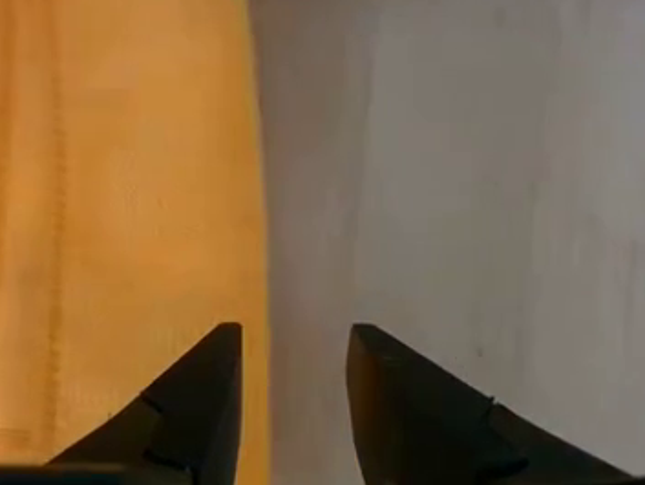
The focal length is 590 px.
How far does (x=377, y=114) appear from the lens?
0.565 feet

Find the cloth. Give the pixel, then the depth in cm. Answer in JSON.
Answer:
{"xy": [137, 266], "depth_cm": 15.3}

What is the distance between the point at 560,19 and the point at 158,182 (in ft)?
0.409

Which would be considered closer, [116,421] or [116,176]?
[116,421]

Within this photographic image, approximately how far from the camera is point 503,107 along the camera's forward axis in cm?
17.6

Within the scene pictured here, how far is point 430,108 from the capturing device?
174mm

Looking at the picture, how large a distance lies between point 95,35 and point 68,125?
2.6cm

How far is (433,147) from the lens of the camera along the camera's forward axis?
17.2 centimetres

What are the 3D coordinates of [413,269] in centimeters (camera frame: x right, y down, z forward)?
(2.4, 0.8, 16.7)

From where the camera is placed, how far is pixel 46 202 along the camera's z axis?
0.495 ft

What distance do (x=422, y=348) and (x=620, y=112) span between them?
0.087 m

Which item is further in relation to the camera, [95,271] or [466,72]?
[466,72]

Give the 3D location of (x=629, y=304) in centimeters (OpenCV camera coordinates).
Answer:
(8.2, 1.7, 17.1)

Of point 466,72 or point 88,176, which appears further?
point 466,72

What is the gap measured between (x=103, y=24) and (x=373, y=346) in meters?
0.120

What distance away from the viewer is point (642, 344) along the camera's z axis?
169 mm

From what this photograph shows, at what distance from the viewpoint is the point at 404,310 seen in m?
0.165

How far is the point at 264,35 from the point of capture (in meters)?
0.173
